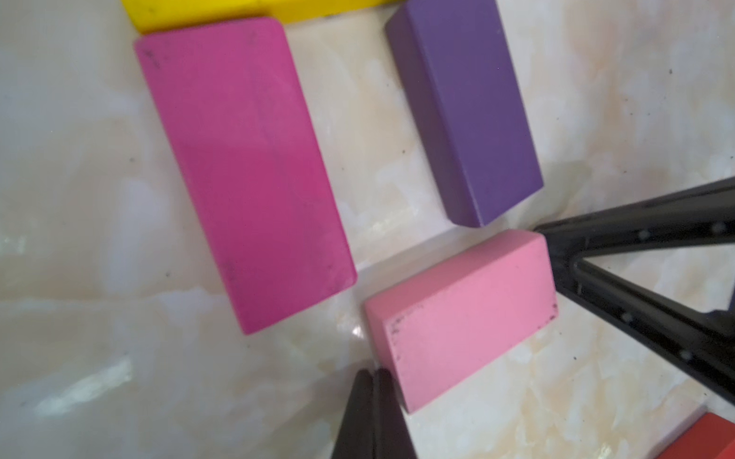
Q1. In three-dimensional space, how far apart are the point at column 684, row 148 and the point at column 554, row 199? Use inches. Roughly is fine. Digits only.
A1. 3

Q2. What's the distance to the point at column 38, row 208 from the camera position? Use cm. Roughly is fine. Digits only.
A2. 7

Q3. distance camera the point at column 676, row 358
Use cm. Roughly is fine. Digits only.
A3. 9

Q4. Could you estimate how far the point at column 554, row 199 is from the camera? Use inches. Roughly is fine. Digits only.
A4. 5

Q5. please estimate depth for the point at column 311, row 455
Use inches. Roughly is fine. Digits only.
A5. 4

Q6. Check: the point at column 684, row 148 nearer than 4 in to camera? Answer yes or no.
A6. no

